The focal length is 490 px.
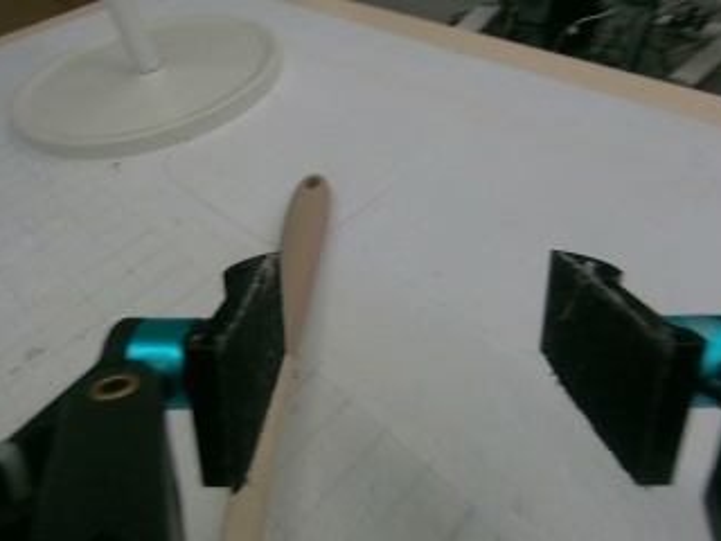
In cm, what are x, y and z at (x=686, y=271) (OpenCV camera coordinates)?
(14.5, 0.1, 21.5)

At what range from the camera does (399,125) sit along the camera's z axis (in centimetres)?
31.8

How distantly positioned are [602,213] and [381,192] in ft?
0.376

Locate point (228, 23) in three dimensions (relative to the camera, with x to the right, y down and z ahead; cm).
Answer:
(-11.8, -22.0, 43.6)

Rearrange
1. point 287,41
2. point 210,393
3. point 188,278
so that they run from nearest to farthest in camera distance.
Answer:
point 210,393
point 188,278
point 287,41

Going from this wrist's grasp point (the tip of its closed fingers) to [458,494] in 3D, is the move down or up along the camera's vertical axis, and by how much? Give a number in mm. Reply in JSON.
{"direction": "down", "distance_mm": 69}

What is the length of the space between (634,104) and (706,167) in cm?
6.9

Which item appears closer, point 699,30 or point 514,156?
point 514,156

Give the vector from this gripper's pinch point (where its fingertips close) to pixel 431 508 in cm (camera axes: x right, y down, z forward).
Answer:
(1.4, 7.2, 4.9)

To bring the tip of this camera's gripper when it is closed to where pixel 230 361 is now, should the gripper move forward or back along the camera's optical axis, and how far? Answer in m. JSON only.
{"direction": "back", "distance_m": 0.039}

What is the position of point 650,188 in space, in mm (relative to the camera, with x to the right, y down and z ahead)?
(151, -43, 253)

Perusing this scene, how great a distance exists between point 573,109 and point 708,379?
0.278 m

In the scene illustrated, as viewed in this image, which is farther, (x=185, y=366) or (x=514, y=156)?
(x=514, y=156)

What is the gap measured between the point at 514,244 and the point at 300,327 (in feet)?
0.360

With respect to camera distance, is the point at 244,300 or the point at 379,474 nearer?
the point at 244,300

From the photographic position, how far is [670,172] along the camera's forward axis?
260 mm

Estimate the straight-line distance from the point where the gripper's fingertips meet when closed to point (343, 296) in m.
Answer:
0.115

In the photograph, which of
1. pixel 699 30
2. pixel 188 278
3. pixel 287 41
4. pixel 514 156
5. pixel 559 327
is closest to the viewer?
pixel 559 327

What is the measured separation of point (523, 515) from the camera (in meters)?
0.157

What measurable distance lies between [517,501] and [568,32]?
5.359 feet

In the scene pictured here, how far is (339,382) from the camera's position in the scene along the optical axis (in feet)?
0.645

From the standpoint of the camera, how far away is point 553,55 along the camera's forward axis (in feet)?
1.302

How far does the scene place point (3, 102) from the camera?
404mm

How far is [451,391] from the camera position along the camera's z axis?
0.189 meters

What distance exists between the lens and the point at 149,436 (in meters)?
0.055

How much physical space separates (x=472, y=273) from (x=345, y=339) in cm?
6.7

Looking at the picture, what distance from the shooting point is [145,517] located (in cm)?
4.6
